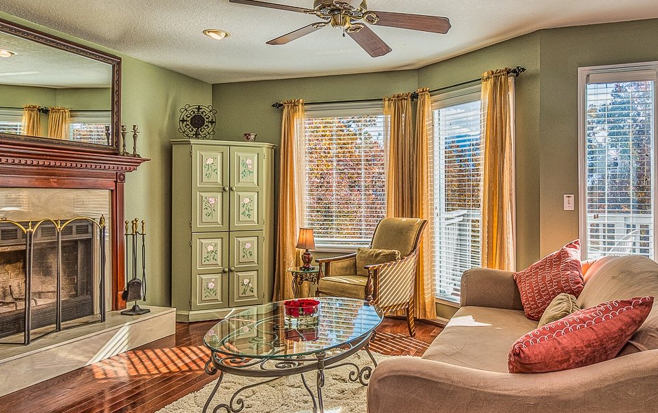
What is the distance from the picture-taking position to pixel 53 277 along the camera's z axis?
394 centimetres

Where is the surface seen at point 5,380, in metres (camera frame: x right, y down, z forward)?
(-1.95, 1.06, 3.15)

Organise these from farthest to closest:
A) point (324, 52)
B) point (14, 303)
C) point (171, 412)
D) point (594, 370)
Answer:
point (324, 52), point (14, 303), point (171, 412), point (594, 370)

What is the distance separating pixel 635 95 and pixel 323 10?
2.36 m

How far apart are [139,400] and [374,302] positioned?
191 cm

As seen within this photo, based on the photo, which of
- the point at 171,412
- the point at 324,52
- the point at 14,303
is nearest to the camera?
the point at 171,412

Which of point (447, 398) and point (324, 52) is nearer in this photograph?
point (447, 398)

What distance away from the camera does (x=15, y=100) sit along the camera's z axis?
3.73 meters

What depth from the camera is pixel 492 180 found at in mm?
4081

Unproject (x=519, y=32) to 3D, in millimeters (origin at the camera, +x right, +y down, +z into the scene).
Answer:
(1511, -1373, 3825)

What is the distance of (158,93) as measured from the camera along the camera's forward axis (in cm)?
515

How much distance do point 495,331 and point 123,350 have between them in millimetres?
2927

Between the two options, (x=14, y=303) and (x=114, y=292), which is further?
(x=114, y=292)

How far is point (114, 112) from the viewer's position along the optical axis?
179 inches

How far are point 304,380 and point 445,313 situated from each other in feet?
7.19

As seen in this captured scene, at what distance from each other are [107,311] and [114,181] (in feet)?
3.70

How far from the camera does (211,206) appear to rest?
5055mm

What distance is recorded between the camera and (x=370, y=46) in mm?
3232

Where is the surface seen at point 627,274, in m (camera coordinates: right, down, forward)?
(1.32, 0.30, 2.07)

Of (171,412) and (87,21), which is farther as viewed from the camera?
(87,21)

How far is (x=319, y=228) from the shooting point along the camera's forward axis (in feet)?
17.8

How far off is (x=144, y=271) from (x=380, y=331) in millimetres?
2306

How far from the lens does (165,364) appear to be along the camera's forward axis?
3666 millimetres
